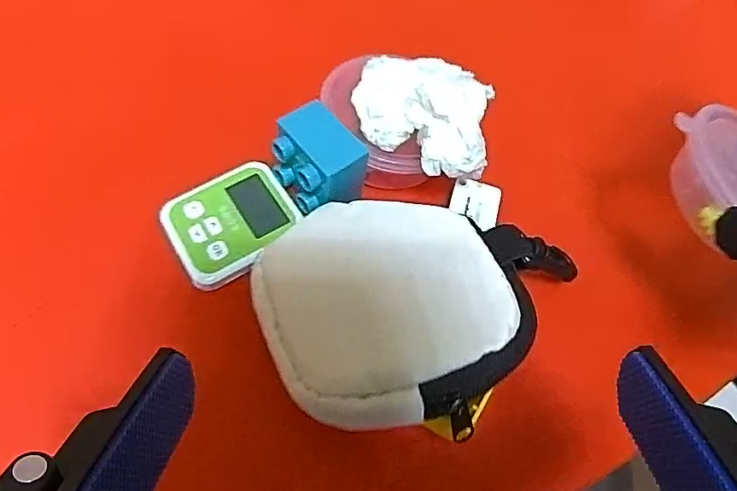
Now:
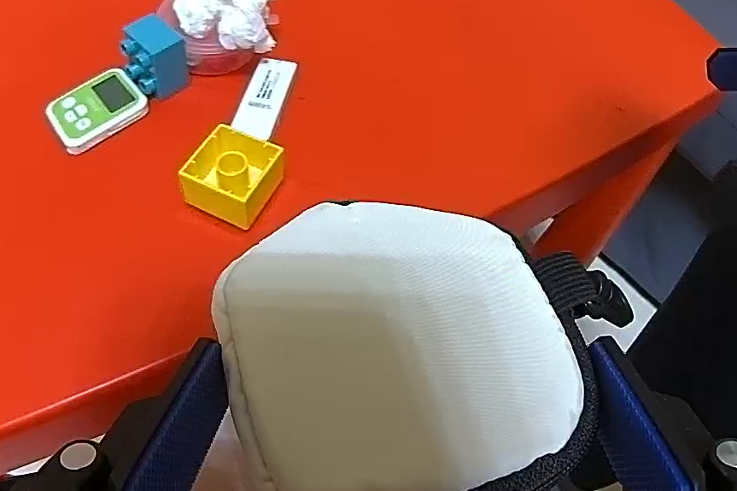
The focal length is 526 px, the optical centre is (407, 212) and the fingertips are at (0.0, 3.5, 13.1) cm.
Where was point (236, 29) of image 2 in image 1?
[449, 156]
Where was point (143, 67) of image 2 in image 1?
[309, 184]
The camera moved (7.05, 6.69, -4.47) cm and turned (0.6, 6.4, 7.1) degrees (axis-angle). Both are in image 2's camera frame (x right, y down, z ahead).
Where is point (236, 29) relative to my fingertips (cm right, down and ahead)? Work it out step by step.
Same point in image 1: (449, 156)
Lens distortion: too large to triangulate
Depth ≈ 22.4 cm
Right of the camera ≈ -7.9 cm
Down from the camera ≈ -8.5 cm
From the fingertips = (right, down, depth) − fingertips = (-7.9, -8.5, 22.4) − (0.0, 3.5, 13.1) = (-7.9, -12.0, 9.3) cm
If I closed now, would that point be between the fingertips? no
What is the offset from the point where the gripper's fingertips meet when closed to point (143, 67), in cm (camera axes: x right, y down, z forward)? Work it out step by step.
Same point in image 1: (309, 184)
Lens distortion: too large to triangulate
Depth ≈ 22.1 cm
Right of the camera ≈ -12.6 cm
Down from the camera ≈ -6.9 cm
From the fingertips = (right, down, depth) − fingertips = (-12.6, -6.9, 22.1) − (0.0, 3.5, 13.1) = (-12.6, -10.4, 9.0) cm
If I closed now, would that point be between the fingertips? no
